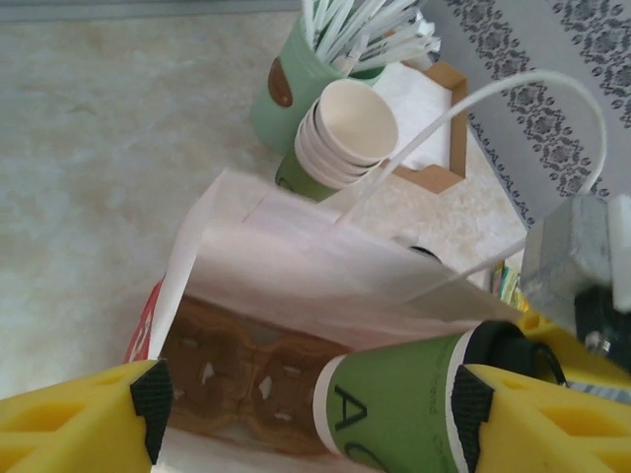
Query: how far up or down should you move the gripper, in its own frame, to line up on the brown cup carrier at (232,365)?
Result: Down: 20.0 cm.
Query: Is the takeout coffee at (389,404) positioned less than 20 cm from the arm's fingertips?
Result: Yep.
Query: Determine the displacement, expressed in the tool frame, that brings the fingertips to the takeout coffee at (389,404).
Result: Right: 3.9 cm, then down: 8.5 cm, then forward: 6.7 cm.
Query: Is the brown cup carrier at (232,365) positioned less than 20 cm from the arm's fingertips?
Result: Nope.
